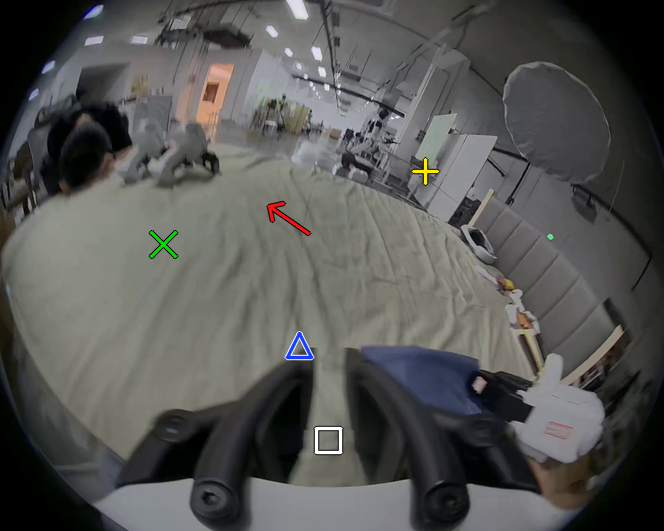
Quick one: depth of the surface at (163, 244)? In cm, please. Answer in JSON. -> {"estimate_cm": 23.4}
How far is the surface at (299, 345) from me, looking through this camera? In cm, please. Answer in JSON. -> {"estimate_cm": 21.3}
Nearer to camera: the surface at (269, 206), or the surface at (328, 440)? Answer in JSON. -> {"estimate": "surface at (328, 440)"}
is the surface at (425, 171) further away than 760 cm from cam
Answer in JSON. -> {"estimate": false}
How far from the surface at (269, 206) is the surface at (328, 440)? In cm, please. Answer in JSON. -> {"estimate_cm": 44.6}
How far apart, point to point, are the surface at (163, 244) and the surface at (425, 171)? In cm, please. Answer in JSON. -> {"estimate_cm": 408.0}
